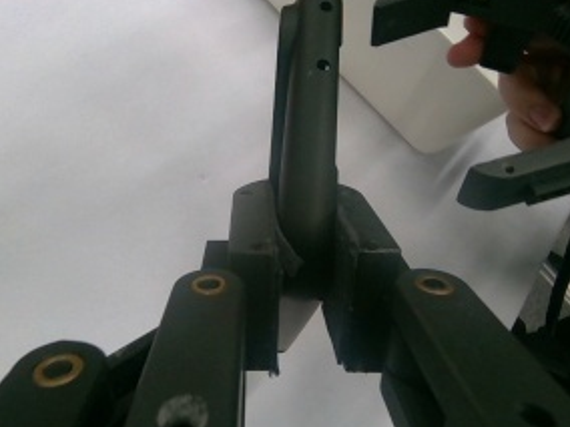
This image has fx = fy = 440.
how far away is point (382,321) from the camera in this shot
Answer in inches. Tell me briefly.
Seen from the camera, point (382,321) lies at a depth of 3.3 in.

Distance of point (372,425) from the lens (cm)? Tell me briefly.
Point (372,425) appears at a camera distance of 28.4 cm.

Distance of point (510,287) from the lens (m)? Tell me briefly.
The depth of point (510,287) is 0.378 m.

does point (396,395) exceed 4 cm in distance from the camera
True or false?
true

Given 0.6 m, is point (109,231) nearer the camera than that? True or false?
true

